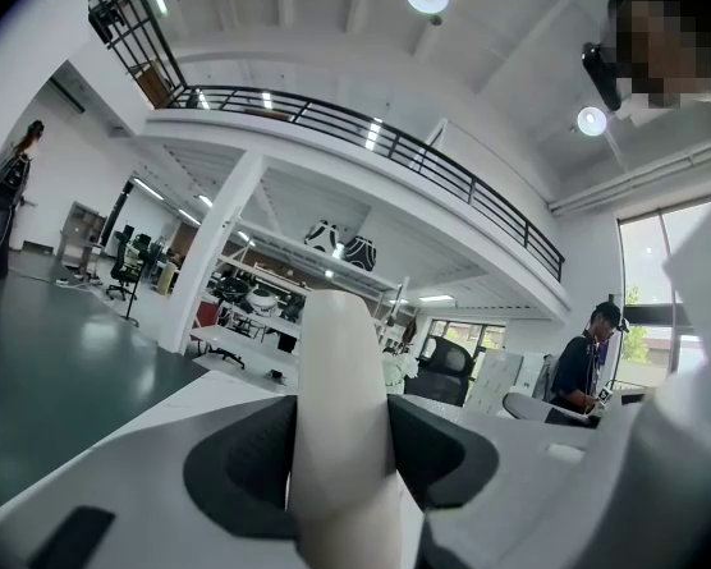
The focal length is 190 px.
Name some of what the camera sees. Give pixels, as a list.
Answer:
- cream handset (339, 391)

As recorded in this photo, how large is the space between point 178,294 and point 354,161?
227.1 cm

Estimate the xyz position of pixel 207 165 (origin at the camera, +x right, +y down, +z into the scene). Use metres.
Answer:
(-2.523, -2.140, 2.549)

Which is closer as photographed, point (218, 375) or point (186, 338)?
point (218, 375)

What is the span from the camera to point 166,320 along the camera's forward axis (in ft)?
4.605

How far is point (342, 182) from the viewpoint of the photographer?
1882mm

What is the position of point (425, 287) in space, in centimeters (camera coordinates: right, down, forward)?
(150.4, 4.6, 405.4)

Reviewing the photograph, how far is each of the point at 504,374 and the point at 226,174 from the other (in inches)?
233.48

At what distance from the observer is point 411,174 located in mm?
1932

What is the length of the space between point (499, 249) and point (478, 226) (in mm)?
453

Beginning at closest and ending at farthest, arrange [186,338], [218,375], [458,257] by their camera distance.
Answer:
[218,375] < [186,338] < [458,257]

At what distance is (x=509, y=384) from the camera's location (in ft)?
8.109

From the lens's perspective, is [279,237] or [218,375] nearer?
[218,375]

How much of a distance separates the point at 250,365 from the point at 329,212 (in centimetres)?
275.5

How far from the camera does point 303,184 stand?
101.24 inches

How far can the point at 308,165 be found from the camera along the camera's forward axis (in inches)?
71.98

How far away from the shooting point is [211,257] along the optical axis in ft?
5.391

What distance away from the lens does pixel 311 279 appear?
6339 mm
